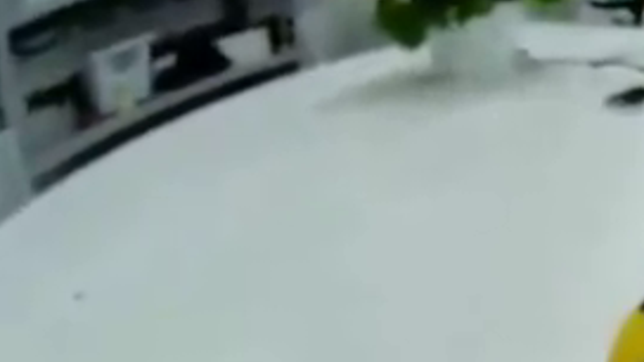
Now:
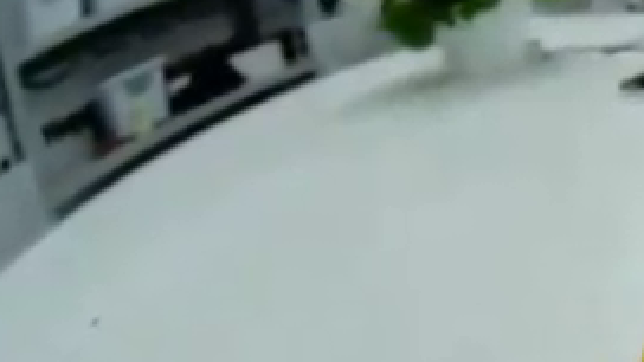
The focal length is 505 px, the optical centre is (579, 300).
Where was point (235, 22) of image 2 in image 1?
[225, 5]
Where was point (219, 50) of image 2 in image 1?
[205, 32]
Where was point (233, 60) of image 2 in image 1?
[219, 43]
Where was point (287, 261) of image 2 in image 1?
[273, 248]
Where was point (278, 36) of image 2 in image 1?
[266, 23]
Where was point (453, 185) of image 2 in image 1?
[440, 185]
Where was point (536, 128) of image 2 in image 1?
[522, 135]
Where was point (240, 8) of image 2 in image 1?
out of view
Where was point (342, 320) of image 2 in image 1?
[329, 309]
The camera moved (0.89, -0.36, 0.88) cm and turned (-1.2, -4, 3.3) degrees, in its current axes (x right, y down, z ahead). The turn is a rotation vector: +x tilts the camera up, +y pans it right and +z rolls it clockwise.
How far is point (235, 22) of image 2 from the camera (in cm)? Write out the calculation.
In image 1: (225, 5)
Lens distortion: too large to triangulate
Depth by eye ≈ 180.3 cm
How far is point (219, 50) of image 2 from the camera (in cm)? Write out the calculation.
In image 1: (205, 32)
Lens distortion: too large to triangulate
Depth by eye ≈ 171.4 cm
